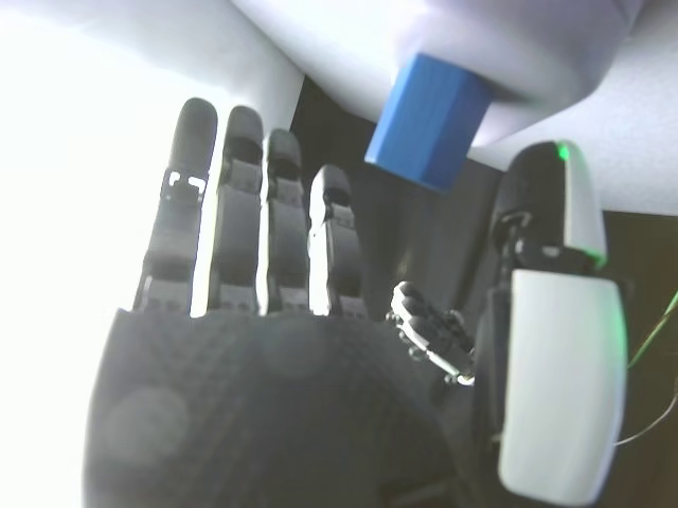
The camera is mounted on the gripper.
Operator: What's the range from the camera to the spot at pixel 395,191?
1. 3.080 m
2. 0.809 m
3. 1.579 m
Robot: 2
Operator: Calculate the distance from the spot at pixel 395,191 to the spot at pixel 464,246.
1. 0.209 m
2. 0.370 m
Robot: 1
Operator: depth from camera for the spot at pixel 464,246
1. 0.836 m
2. 1.333 m
Robot: 1
Operator: Along the viewing direction, how far away is the spot at pixel 425,195?
1. 0.191 m
2. 0.394 m
3. 0.815 m
Robot: 3
